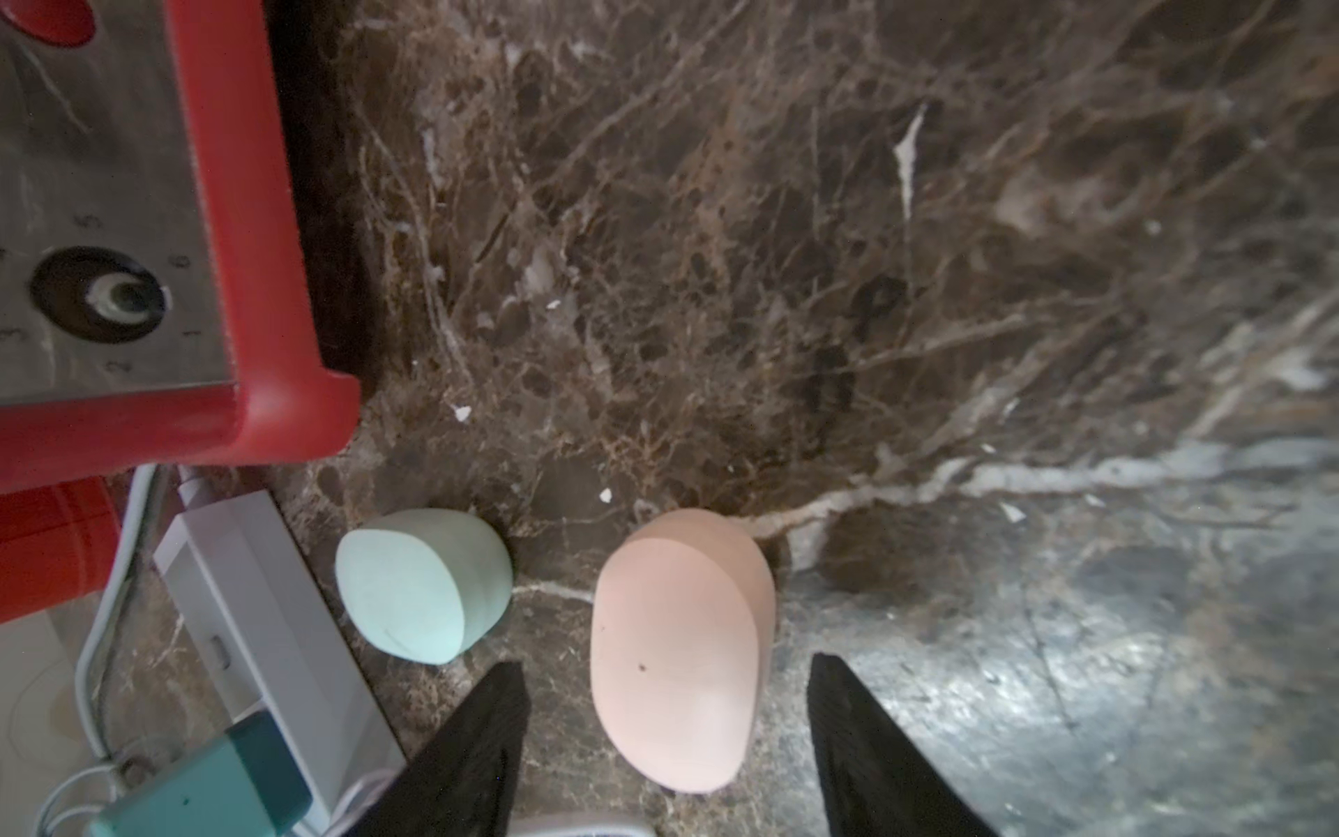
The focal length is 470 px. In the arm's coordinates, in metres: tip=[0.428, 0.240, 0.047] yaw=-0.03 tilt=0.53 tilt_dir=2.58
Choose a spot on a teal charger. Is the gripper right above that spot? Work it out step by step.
Teal charger: pixel (234, 792)
Spot straight below the gripper: (681, 666)
Gap right in the image: about -0.158 m
Gap up in the image: about -0.084 m
Image right, in the arm's axes = (cos(yaw), sin(yaw)) = (cos(-0.03), sin(-0.03)) = (1.000, -0.030)
Image up, in the arm's axes = (-sin(yaw), cos(yaw)) = (0.030, 1.000)
Move = gap right * image right + gap up * image up = -0.158 * (1.000, -0.030) + (-0.084) * (0.030, 1.000) = (-0.161, -0.079) m
Target = tip + move = (0.428, 0.240) + (-0.161, -0.079) = (0.267, 0.161) m
Length of the move = sqrt((-0.161)^2 + (-0.079)^2) = 0.179 m
Lined up (within 0.02 m)? 0.179 >= 0.02, so no
